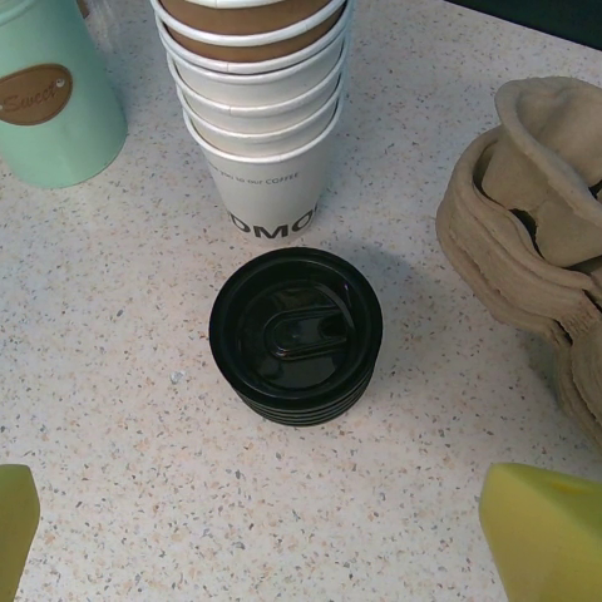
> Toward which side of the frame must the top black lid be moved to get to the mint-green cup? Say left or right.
Left.
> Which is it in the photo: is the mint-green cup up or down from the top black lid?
Up.
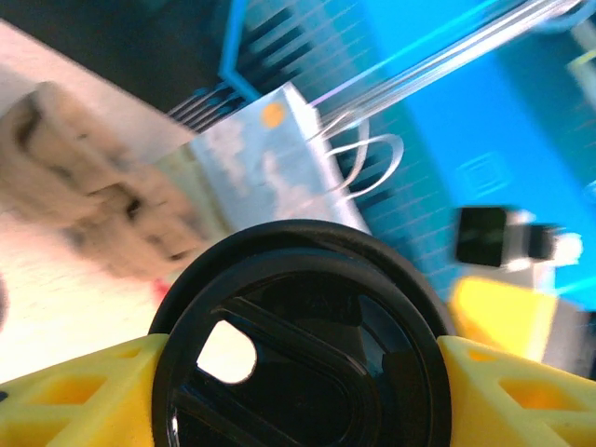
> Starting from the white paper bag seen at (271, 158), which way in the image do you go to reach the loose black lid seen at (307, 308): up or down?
Down.
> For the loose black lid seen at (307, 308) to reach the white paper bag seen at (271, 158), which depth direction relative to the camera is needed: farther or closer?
Farther.
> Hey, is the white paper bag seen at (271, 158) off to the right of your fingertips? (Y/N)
N.
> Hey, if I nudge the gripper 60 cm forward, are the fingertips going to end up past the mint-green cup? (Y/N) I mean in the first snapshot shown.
Y.
